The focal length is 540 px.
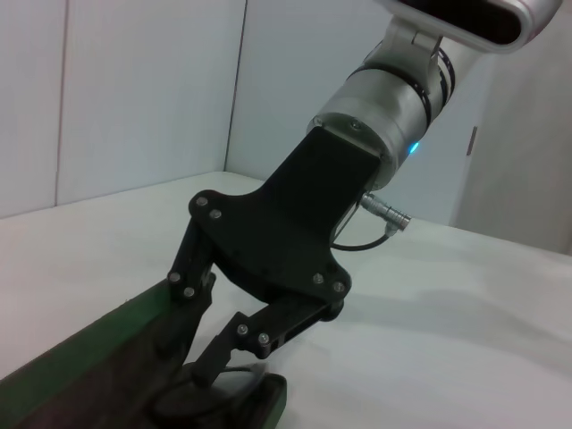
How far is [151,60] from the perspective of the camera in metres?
0.691

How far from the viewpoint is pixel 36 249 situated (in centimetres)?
49.1

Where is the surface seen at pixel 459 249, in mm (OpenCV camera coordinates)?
(237, 44, 721)

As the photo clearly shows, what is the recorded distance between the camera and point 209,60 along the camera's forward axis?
81.9 cm

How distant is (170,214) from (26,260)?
0.693 feet

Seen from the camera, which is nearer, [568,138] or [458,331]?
[458,331]

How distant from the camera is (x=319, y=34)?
0.846 meters

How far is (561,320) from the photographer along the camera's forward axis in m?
0.536

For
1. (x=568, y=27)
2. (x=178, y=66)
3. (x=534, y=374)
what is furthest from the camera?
(x=568, y=27)

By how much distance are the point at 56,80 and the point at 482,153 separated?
1426 millimetres

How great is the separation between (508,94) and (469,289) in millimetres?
1250

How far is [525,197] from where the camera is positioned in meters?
1.712

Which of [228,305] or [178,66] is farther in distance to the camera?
[178,66]

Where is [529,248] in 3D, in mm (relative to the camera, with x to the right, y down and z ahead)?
(356, 45, 784)

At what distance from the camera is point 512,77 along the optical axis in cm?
163.3

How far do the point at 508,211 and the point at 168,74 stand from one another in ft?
4.382

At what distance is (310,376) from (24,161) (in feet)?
1.207

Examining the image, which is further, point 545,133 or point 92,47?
point 545,133

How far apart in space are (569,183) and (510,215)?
19.3cm

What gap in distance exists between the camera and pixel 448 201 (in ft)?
2.732

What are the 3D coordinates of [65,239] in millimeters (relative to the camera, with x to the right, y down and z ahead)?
(-206, 21, 527)

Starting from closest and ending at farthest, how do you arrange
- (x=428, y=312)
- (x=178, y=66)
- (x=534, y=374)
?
(x=534, y=374) → (x=428, y=312) → (x=178, y=66)

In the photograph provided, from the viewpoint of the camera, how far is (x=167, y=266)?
1.649ft
